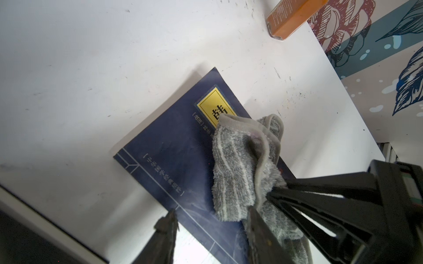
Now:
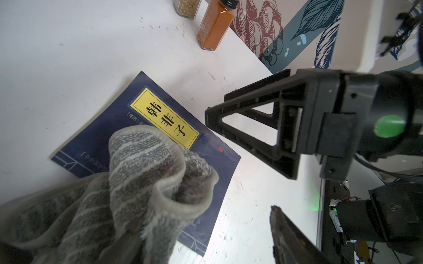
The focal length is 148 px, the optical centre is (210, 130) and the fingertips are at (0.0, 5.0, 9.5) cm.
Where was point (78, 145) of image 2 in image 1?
[141, 144]
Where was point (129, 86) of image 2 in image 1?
[199, 82]
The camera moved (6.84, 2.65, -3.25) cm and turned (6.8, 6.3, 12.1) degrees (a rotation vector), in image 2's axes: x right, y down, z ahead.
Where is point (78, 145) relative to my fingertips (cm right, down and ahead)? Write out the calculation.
In image 1: (141, 144)
Lens distortion: small
Corrected for the turn = (141, 144) rotated by (-6.8, -6.3, -12.1) degrees = (125, 181)
Shift in x = 125 - 78 = 47 px
Pixels from centre = 125 - 210 = -85 px
Depth = (focal length * move right - pixels from centre * move ahead) / shift = (148 * 6.84 - (-85) * (-3.25)) / 47 = (1012.32 - 276.25) / 47 = 736.07 / 47 = 15.7 cm
Right of the camera = (x - centre x) * depth / focal length = (78 - 210) * 15.7 / 148 = -14.0 cm
Down from the camera = (y - centre y) * depth / focal length = (145 - 130) * 15.7 / 148 = 1.6 cm
Offset = (right, down, depth) - fingertips = (-14.0, 1.6, 15.7) - (0.0, 5.0, 9.5) = (-14.0, -3.4, 6.2) cm
Would closing now pinch that exact spot? no
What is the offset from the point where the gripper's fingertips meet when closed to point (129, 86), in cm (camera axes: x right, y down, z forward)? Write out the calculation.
In image 1: (199, 82)
Lens distortion: small
Corrected for the turn = (199, 82) rotated by (-6.8, -6.3, -12.1) degrees = (175, 105)
Shift in x = 175 - 129 = 46 px
Pixels from centre = 175 - 210 = -35 px
Depth = (focal length * move right - pixels from centre * move ahead) / shift = (148 * 6.84 - (-35) * (-3.25)) / 46 = (1012.32 - 113.75) / 46 = 898.57 / 46 = 19.5 cm
Right of the camera: about -10.7 cm
Down from the camera: about -5.4 cm
Offset = (right, down, depth) - fingertips = (-10.7, -5.4, 19.5) - (0.0, 5.0, 9.5) = (-10.7, -10.4, 10.0) cm
Would closing now pinch that exact spot? no
